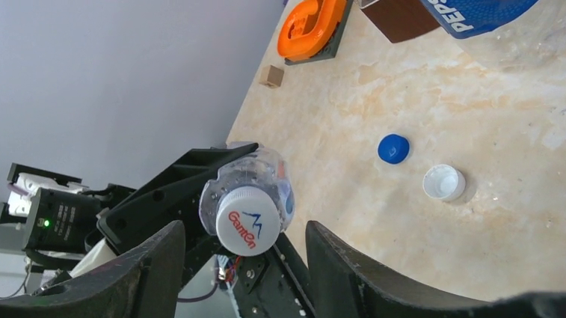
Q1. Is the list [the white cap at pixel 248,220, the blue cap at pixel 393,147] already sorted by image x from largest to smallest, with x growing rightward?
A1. no

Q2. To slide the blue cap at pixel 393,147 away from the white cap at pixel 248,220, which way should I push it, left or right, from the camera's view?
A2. right

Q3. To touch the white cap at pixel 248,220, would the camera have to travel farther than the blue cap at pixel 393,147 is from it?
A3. no

